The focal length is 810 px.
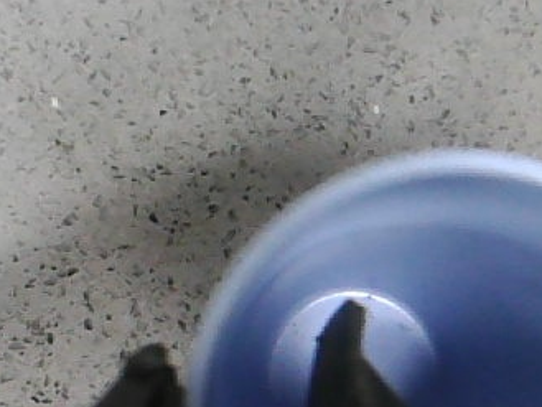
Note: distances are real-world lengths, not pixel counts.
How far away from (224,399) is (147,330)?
0.087m

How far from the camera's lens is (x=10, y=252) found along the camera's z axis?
21.7cm

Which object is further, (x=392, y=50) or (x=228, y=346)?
(x=392, y=50)

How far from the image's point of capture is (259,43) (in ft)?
0.749

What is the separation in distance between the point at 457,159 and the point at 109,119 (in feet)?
0.430

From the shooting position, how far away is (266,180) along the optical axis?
0.728 ft

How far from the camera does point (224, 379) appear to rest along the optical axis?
131mm

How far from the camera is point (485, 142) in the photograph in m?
0.225

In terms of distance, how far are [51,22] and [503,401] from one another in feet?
0.507

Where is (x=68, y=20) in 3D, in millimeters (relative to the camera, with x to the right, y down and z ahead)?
(-57, -51, 228)

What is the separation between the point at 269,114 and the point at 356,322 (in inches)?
3.95

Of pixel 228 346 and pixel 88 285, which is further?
pixel 88 285

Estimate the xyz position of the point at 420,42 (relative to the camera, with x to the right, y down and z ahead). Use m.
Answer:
(0.042, -0.045, 0.230)

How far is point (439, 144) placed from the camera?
225mm

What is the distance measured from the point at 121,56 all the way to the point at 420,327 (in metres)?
0.110

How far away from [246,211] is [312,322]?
36mm

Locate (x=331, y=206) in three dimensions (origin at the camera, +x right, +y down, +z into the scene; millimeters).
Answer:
(9, 0, 116)

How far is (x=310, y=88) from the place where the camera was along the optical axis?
227 millimetres

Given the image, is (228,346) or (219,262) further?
(219,262)

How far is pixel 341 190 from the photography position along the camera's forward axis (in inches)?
4.50

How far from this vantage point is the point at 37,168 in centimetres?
22.1
